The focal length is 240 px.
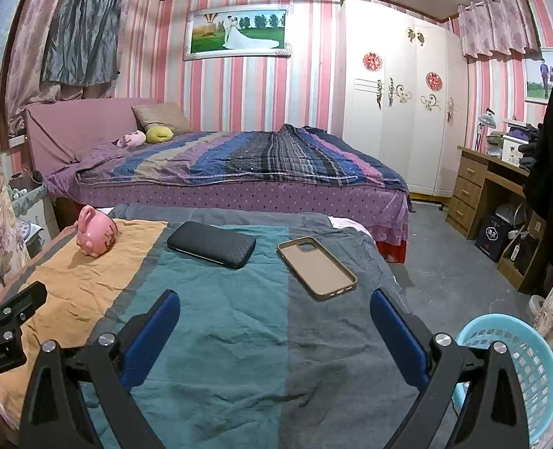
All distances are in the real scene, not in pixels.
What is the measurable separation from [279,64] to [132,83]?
69.05 inches

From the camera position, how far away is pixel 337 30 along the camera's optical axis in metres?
2.04

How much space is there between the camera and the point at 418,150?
6.886ft

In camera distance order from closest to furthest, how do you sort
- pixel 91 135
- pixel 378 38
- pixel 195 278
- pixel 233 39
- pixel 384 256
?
pixel 195 278
pixel 384 256
pixel 91 135
pixel 378 38
pixel 233 39

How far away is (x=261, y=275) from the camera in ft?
1.16

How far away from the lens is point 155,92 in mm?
2456

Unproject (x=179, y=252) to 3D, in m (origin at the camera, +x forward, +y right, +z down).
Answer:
(0.394, -0.170, 0.050)

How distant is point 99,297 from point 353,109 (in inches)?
91.97

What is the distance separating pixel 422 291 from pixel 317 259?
96.9 centimetres

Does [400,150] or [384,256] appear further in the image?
[400,150]

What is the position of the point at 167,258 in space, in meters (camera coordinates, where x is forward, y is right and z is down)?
(0.376, -0.188, 0.059)

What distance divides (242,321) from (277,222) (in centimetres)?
25.8

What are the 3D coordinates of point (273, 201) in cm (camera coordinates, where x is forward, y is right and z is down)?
(96.4, -1.4, -9.2)

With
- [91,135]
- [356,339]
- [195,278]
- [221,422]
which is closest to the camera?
[221,422]

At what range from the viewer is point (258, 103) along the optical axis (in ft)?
8.40

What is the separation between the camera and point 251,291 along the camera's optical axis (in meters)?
0.32

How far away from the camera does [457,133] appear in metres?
1.96

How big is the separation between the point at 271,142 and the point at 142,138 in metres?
1.08

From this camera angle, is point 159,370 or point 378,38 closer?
point 159,370

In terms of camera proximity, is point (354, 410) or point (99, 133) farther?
point (99, 133)

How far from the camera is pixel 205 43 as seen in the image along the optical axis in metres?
2.19

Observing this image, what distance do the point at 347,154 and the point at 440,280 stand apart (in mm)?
921

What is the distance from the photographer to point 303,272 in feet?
1.18
